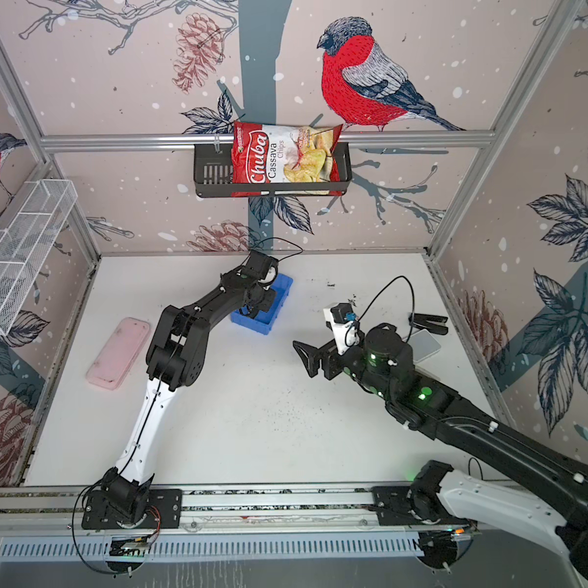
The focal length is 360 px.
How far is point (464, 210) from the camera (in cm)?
110.5
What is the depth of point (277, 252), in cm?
127.5
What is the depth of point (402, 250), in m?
1.280
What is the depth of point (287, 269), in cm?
121.1
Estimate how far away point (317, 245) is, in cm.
125.2
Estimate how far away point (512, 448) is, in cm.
47.3
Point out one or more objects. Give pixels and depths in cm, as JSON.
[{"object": "black stapler", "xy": [431, 323], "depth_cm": 102.1}]
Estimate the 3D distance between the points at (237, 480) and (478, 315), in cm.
82.5
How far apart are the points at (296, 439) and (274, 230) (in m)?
0.663
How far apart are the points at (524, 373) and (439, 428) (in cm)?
52.7
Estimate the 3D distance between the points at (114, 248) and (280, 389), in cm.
75.9
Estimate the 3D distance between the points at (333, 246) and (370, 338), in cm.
71.7
